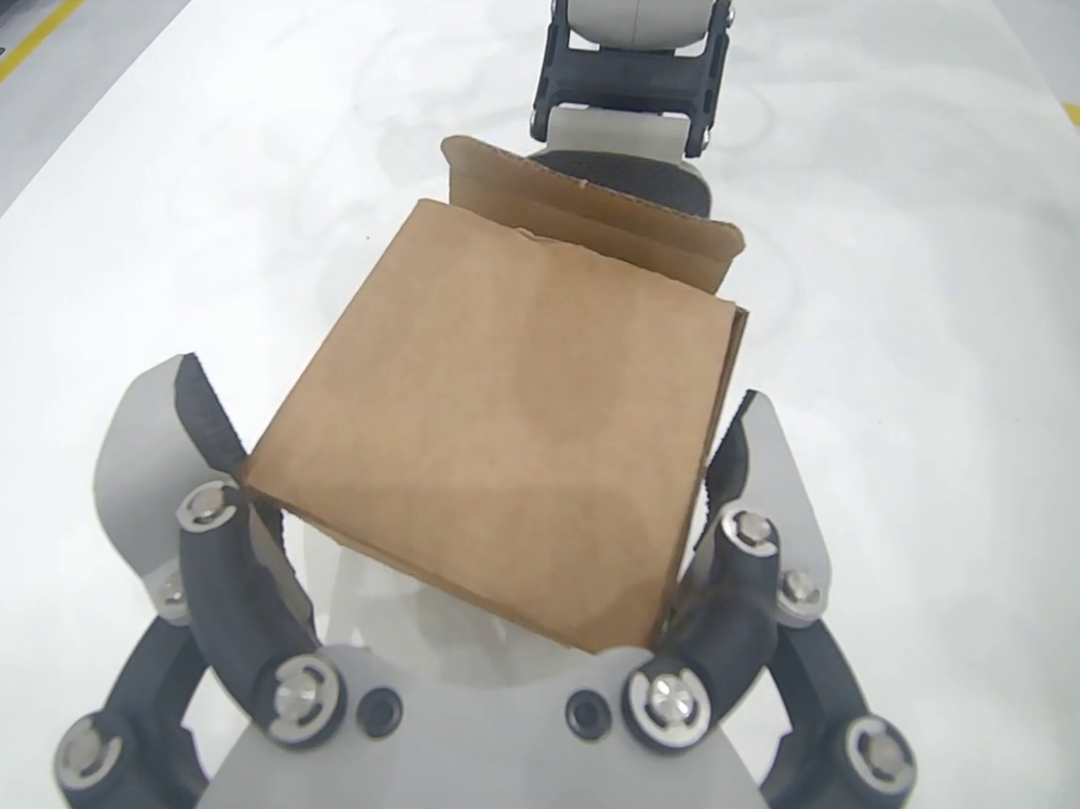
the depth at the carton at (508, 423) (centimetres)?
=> approximately 9.4 centimetres
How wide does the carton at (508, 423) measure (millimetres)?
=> approximately 80 millimetres
